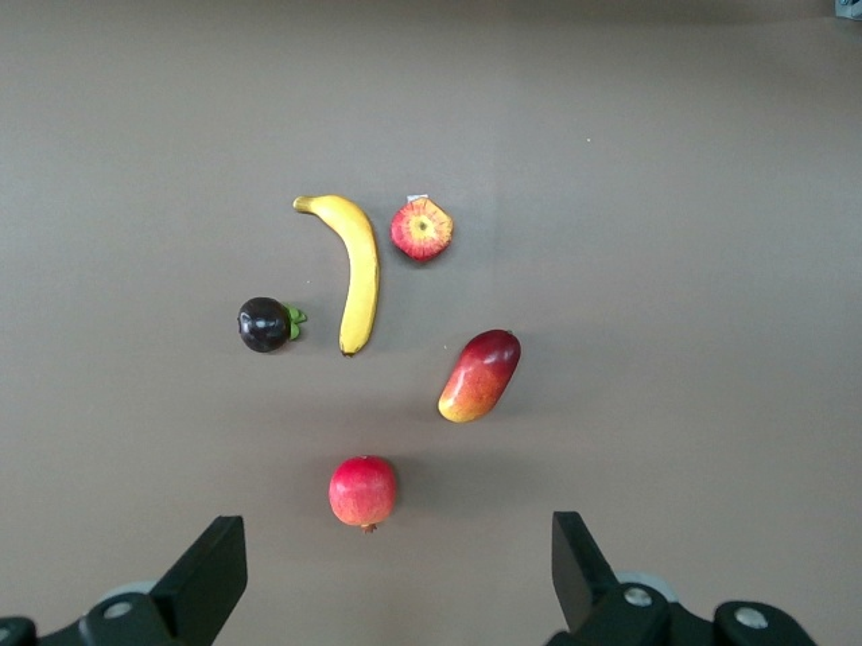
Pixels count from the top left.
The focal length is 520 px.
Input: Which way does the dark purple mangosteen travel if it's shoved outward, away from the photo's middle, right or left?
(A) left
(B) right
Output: (A) left
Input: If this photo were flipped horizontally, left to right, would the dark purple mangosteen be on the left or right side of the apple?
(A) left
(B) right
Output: (B) right
